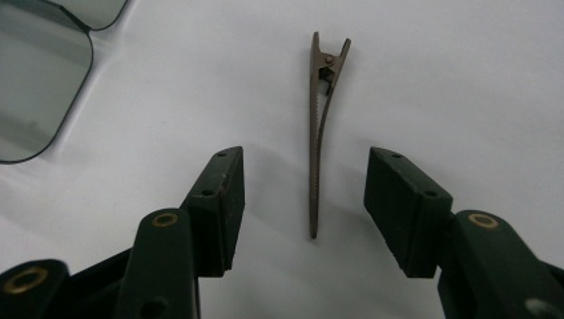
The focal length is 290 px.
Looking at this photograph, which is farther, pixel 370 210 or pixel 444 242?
pixel 370 210

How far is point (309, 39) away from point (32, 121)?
0.409ft

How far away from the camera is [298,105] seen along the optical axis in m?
0.120

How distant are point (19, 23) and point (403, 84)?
0.172 m

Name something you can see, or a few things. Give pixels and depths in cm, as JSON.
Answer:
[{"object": "slim brown metal hair clip", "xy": [321, 133], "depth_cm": 11.6}, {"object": "box", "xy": [40, 80], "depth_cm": 12.6}]

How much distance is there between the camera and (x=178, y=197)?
0.385 ft

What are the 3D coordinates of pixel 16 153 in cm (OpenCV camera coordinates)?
(-11.3, -0.3, 12.3)

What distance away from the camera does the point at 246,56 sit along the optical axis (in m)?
0.124

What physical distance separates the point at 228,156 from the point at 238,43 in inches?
2.40

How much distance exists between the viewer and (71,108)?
0.124 metres

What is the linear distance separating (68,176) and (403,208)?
13.0 centimetres

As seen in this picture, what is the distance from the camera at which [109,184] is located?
0.392 ft

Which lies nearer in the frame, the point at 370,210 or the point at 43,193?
the point at 370,210

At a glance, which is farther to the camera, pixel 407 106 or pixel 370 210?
pixel 407 106

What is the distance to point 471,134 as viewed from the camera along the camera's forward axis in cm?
11.6

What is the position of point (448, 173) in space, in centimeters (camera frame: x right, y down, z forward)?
(6.7, 0.5, 11.4)

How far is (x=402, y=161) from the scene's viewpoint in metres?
0.086

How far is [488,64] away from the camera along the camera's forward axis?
11.9 cm
